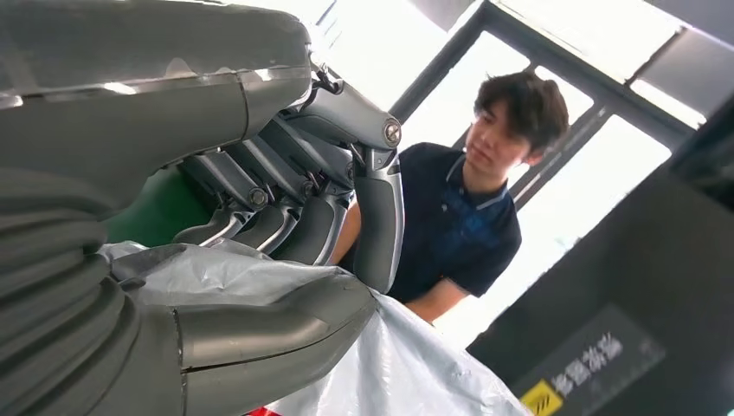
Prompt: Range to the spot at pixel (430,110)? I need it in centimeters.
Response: Around 252.6 centimeters.

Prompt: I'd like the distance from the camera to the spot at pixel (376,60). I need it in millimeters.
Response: Around 2695 millimeters.

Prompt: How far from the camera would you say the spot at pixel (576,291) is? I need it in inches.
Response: Around 11.2 inches.

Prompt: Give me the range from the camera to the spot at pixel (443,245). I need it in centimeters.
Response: Around 89.6 centimeters.

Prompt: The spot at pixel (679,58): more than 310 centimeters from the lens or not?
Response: No.

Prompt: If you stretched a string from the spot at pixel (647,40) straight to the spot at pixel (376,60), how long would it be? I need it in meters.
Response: Around 1.618 meters.

